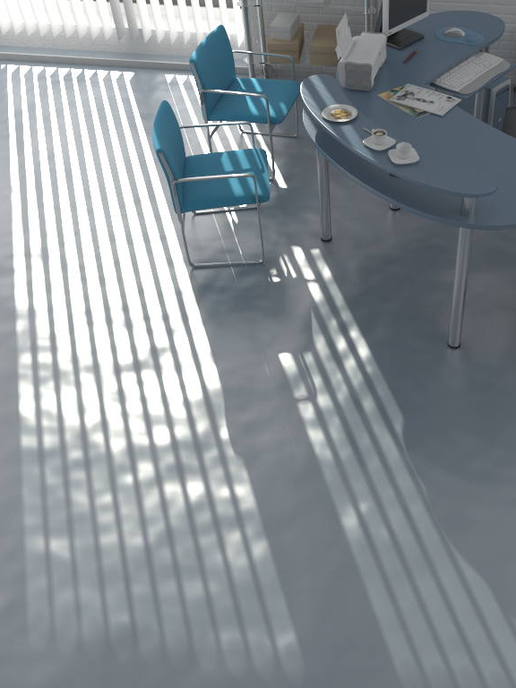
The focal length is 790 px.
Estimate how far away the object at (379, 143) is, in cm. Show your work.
Edges: (363, 141), (395, 143)
True size ≈ 13.7 cm
Apparent size = √((395 − 363)² + (143 − 141)²) = 32 px
Distance from the camera = focal length × true size ÷ apparent size = 790 × 13.7 ÷ 32 = 338.2 cm
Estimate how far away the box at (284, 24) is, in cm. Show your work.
Edges: (270, 25), (299, 25)
True size ≈ 19.7 cm
Apparent size = 299 − 270 = 29 px
Distance from the camera = focal length × true size ÷ apparent size = 790 × 19.7 ÷ 29 = 536.7 cm
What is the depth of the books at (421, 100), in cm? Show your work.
Edges: (389, 100), (460, 101)
True size ≈ 35.0 cm
Apparent size = √((460 − 389)² + (101 − 100)²) = 71 px
Distance from the camera = focal length × true size ÷ apparent size = 790 × 35.0 ÷ 71 = 389.4 cm
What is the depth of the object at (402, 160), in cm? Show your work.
Edges: (388, 156), (418, 155)
True size ≈ 12.6 cm
Apparent size = √((418 − 388)² + (156 − 155)²) = 30 px
Distance from the camera = focal length × true size ÷ apparent size = 790 × 12.6 ÷ 30 = 331.8 cm
